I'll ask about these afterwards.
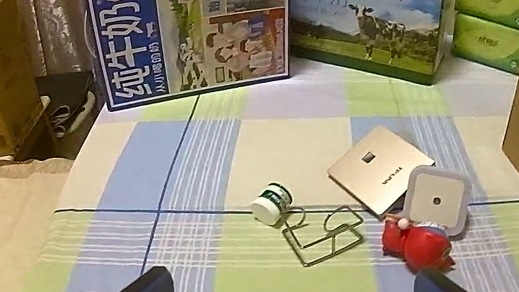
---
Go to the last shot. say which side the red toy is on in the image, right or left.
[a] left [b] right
b
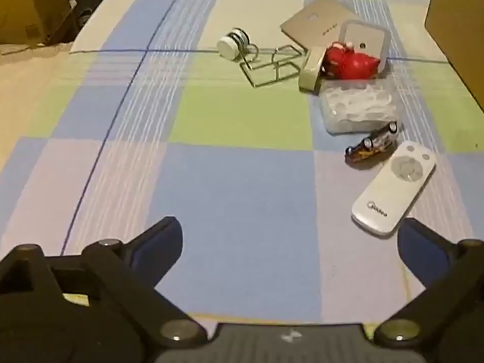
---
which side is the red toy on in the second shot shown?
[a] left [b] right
b
